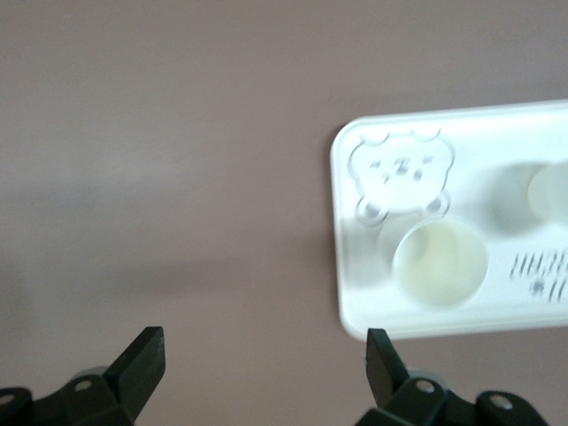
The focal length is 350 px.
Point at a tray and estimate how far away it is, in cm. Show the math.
Position in the image: (356, 266)
Edge pixels: (445, 111), (463, 333)
Size in the image = sqrt((463 - 445)**2 + (333 - 111)**2) = 223 px
True size ~ 22.9 cm
Distance from the camera = focal length * true size / size in the image = 350 * 22.9 / 223 = 35.9 cm
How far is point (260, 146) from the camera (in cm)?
33.6
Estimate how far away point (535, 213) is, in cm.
34.5
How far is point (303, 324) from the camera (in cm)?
36.3
